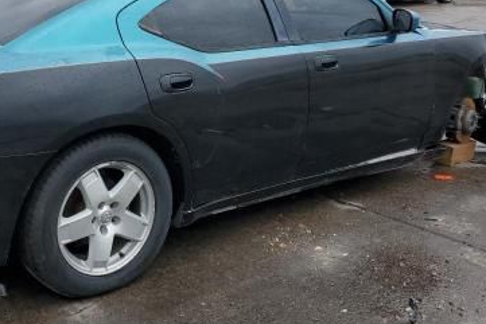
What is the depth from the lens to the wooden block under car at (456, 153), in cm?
541.0
